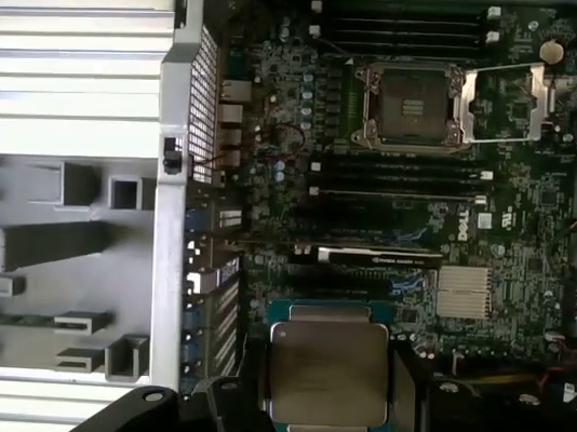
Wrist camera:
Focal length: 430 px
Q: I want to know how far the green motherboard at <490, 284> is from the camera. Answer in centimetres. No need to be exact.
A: Depth: 37cm.
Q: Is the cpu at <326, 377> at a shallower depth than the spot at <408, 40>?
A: yes
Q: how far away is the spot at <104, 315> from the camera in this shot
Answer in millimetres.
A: Its depth is about 406mm.
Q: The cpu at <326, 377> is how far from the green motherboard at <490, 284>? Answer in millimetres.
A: They're about 267mm apart.
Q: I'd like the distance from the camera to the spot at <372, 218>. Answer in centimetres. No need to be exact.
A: Close to 37cm.
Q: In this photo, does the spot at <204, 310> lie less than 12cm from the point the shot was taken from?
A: no
